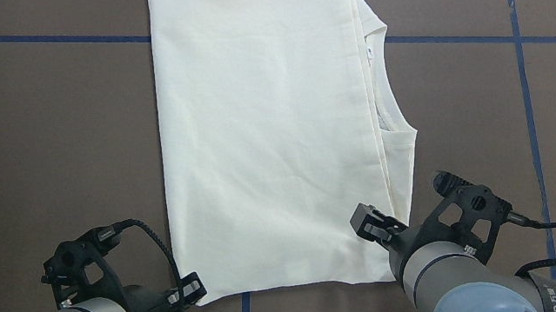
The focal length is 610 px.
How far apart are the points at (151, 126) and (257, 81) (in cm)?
16.1
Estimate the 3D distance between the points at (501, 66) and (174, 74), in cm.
47.4
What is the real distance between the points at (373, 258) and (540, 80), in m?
0.37
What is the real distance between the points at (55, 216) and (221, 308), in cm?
24.9
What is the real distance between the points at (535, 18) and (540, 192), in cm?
26.8
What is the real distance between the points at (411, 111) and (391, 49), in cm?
10.0
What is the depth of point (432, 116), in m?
0.86
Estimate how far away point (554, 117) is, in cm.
86.1
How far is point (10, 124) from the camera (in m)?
0.85
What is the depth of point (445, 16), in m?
0.92
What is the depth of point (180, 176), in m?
0.81
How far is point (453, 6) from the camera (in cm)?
92.7
